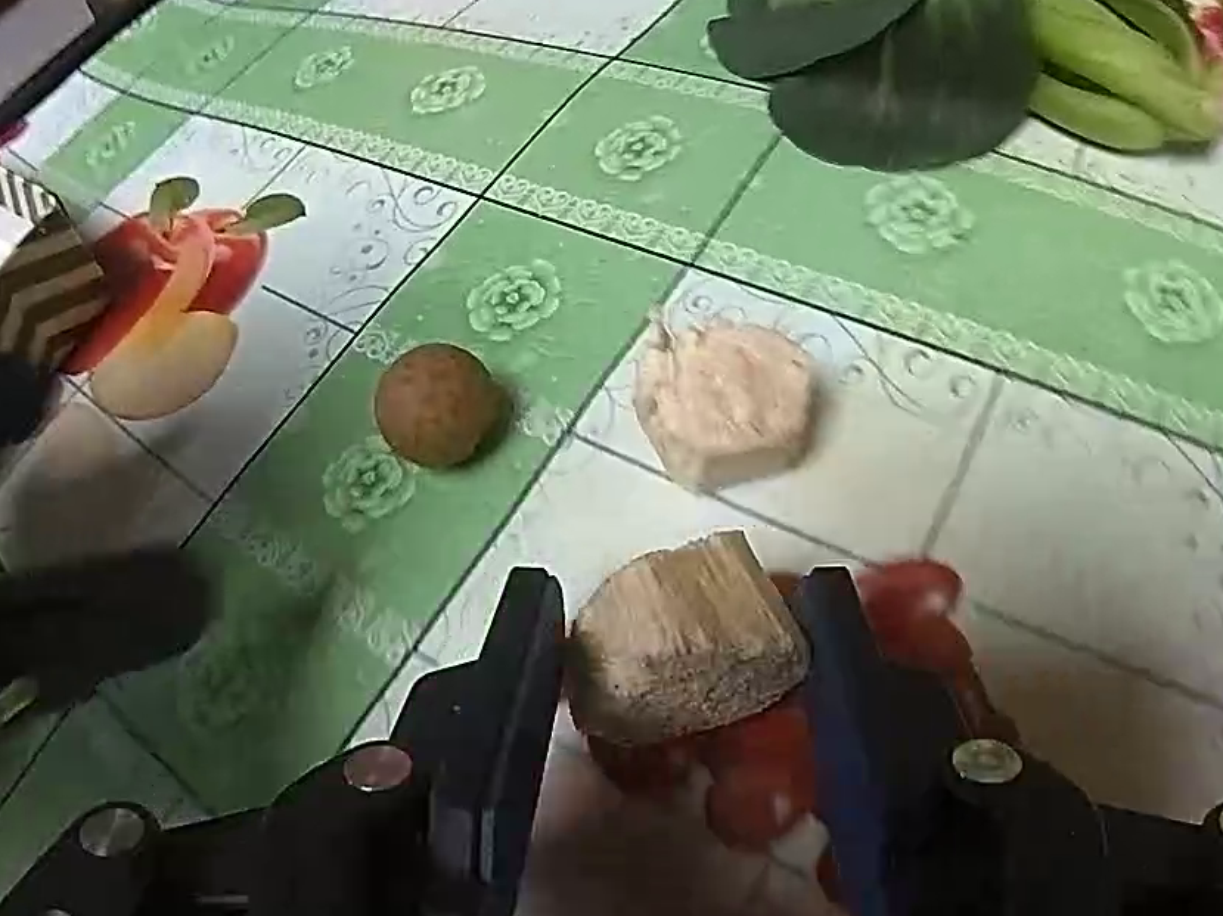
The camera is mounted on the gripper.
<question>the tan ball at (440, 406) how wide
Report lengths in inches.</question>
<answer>Probably around 0.9in.</answer>
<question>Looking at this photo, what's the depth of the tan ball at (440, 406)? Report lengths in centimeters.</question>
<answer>It's roughly 15.3cm from the lens.</answer>
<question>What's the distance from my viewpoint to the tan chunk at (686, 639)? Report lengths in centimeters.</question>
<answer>9.9cm from the camera.</answer>
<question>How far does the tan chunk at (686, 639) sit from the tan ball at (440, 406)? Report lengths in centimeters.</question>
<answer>I'd say 7.2cm.</answer>
